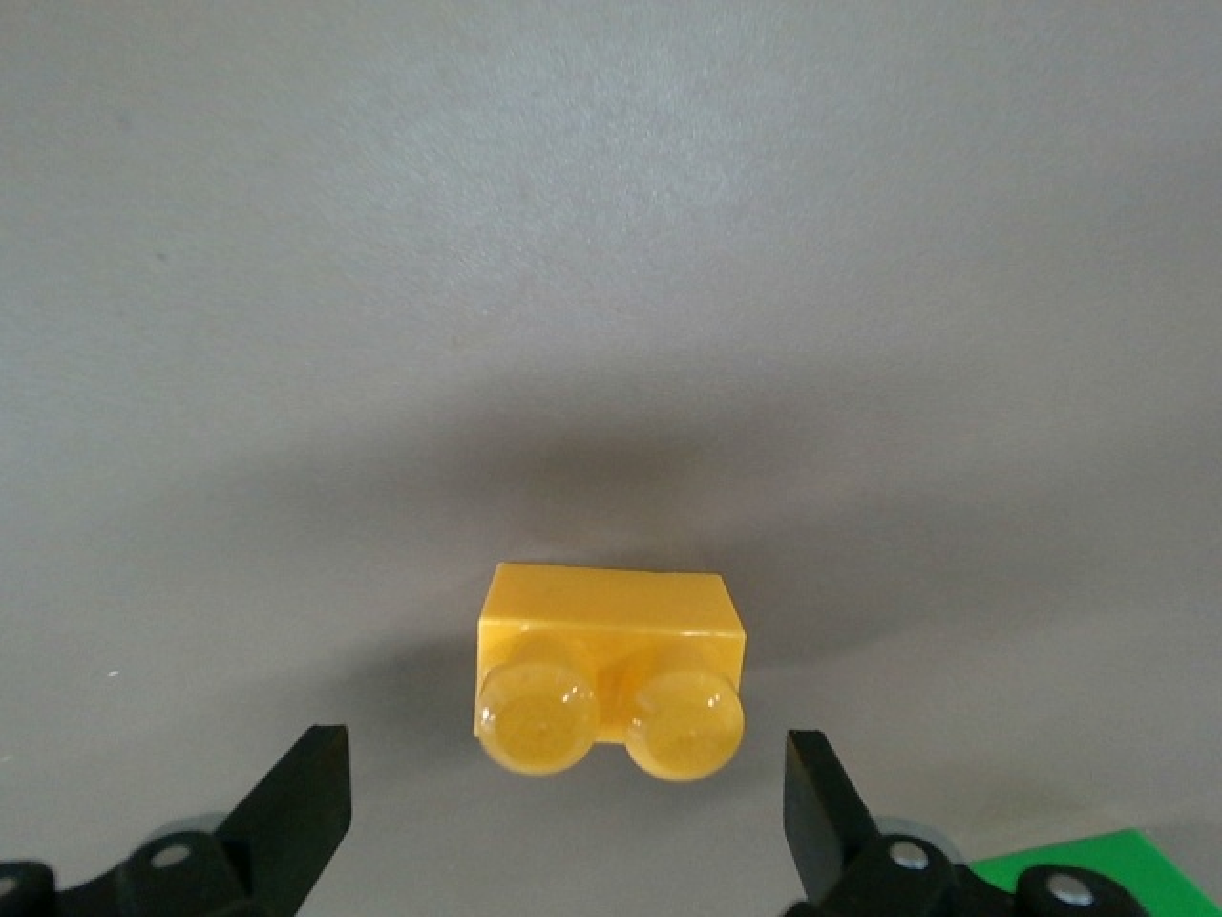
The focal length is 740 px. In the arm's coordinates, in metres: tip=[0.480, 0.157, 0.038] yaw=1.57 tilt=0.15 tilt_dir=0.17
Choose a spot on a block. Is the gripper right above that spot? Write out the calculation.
Block: pixel (625, 658)
Going straight down, the gripper lands at: (570, 746)
Error right in the image ≈ 0.013 m
Error up in the image ≈ 0.017 m
Image right, in the arm's axes = (cos(yaw), sin(yaw)) = (cos(1.57), sin(1.57)) = (0.001, 1.000)
Image up, in the arm's axes = (-sin(yaw), cos(yaw)) = (-1.000, 0.001)
Move = error right · image right + error up · image up = 0.013 · (0.001, 1.000) + 0.017 · (-1.000, 0.001) = (-0.017, 0.013) m
New position = tip + move = (0.480, 0.157) + (-0.017, 0.013) = (0.463, 0.170) m
Distance to move = √((-0.017)² + 0.013²) = 0.021 m
Lined up (within 0.02 m)? 0.021 ≥ 0.02, so no
